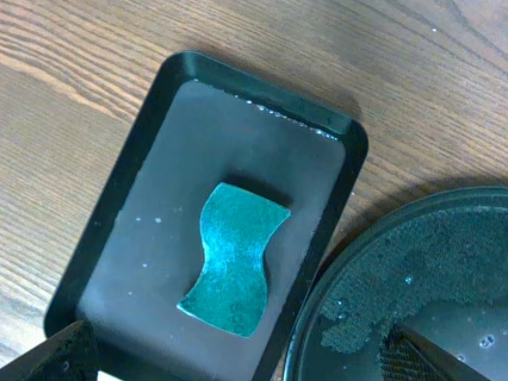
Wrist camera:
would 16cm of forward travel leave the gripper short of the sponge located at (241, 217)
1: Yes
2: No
1: Yes
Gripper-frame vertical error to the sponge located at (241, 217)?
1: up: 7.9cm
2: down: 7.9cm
2: down: 7.9cm
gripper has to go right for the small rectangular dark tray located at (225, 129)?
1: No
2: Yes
1: No
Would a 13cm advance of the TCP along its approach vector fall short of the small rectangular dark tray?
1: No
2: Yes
2: Yes
